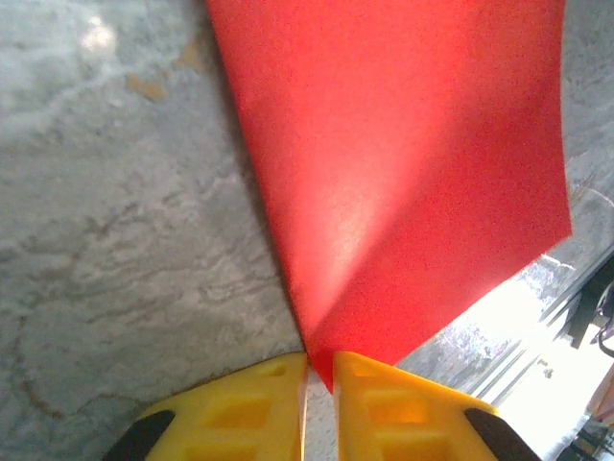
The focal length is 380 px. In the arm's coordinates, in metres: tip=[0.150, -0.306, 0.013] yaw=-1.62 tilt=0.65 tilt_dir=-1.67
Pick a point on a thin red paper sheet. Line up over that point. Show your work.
Thin red paper sheet: at (401, 119)
Going straight down, the gripper lands at: (315, 371)
Gap right in the image ≈ 0.021 m
Gap up in the image ≈ 0.059 m
Image right, in the arm's axes = (cos(yaw), sin(yaw)) = (cos(-1.62), sin(-1.62)) = (-0.049, -0.999)
Image up, in the arm's axes = (-sin(yaw), cos(yaw)) = (0.999, -0.049)
Move = gap right * image right + gap up * image up = 0.021 * (-0.049, -0.999) + 0.059 * (0.999, -0.049) = (0.058, -0.024) m
Goal = tip + move = (0.150, -0.306) + (0.058, -0.024) = (0.208, -0.330) m
Distance to move = sqrt(0.058^2 + (-0.024)^2) = 0.063 m
Lined up before moving (within 0.02 m)? 0.063 >= 0.02, so no
